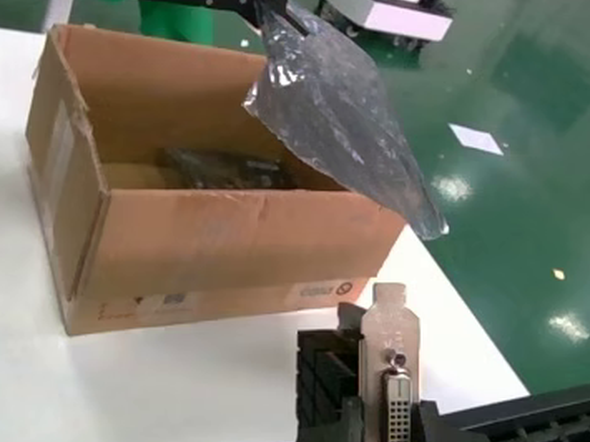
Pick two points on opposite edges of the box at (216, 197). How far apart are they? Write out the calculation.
True size ≈ 28.9 cm
Edges: (201, 47), (229, 316)
Size in pixels = sqrt((229 - 201)^2 + (316 - 47)^2) = 270 px
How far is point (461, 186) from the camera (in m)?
2.667
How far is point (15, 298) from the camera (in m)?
0.560
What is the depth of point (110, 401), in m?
0.524
